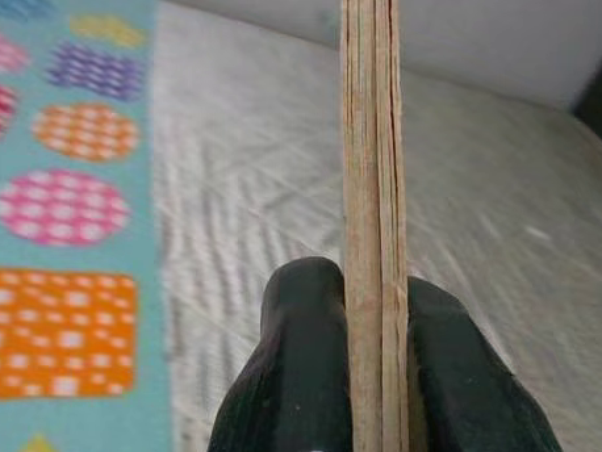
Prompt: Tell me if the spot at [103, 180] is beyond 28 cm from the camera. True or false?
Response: true

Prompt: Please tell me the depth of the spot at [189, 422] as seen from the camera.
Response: approximately 45.1 cm

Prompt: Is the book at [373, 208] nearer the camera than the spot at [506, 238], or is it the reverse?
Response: the book at [373, 208]

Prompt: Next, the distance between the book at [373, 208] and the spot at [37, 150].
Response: approximately 66.5 cm

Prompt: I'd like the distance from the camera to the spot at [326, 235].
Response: approximately 72.1 cm

